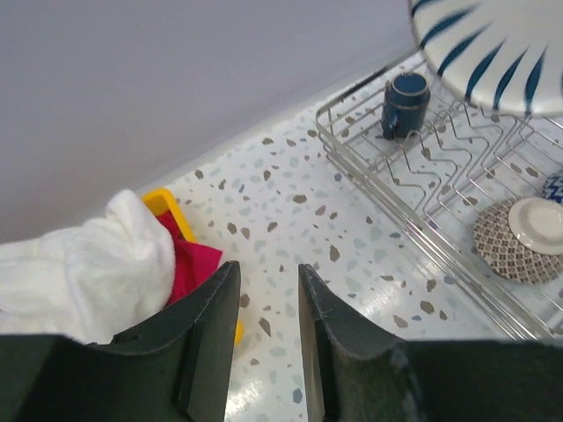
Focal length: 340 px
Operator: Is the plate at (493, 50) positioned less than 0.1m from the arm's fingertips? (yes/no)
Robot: no
